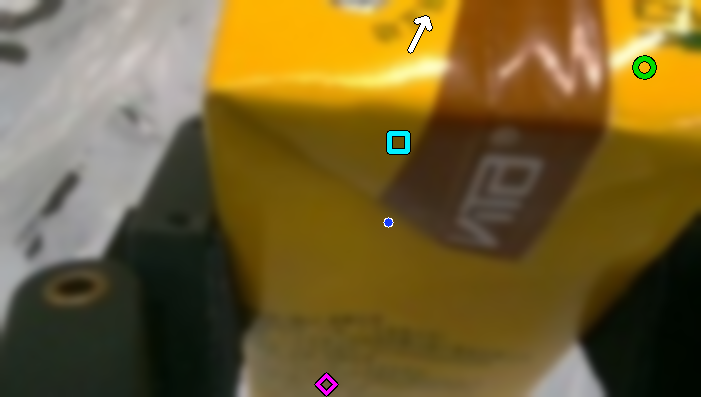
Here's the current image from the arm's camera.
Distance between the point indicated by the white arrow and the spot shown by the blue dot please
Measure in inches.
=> 0.8 inches
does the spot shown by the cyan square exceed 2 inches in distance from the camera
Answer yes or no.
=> yes
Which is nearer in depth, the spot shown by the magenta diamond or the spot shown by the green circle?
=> the spot shown by the green circle
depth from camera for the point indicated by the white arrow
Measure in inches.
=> 2.4 inches
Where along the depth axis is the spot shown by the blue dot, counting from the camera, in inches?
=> 2.8 inches
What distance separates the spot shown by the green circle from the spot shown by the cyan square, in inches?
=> 0.8 inches
